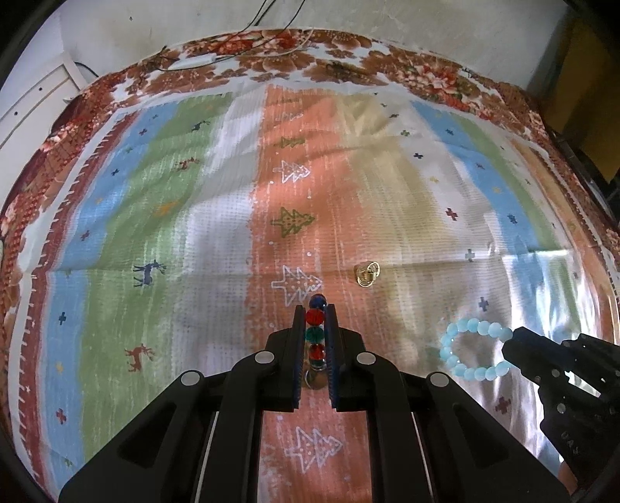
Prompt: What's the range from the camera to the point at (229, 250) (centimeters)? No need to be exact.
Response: 21

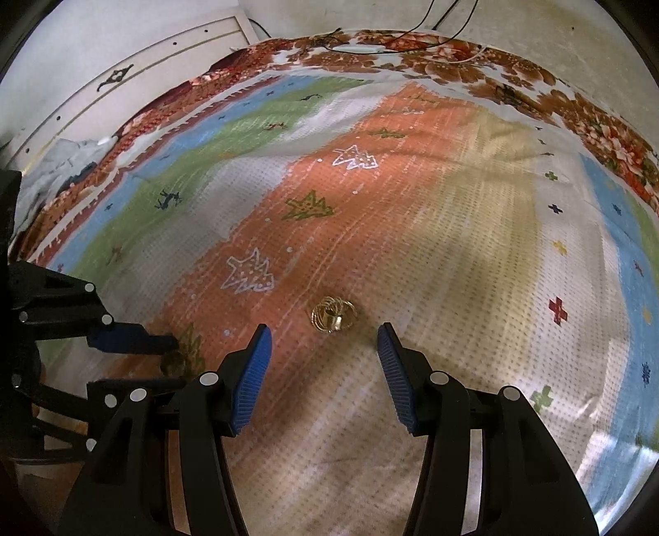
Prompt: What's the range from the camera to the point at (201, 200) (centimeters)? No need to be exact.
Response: 20

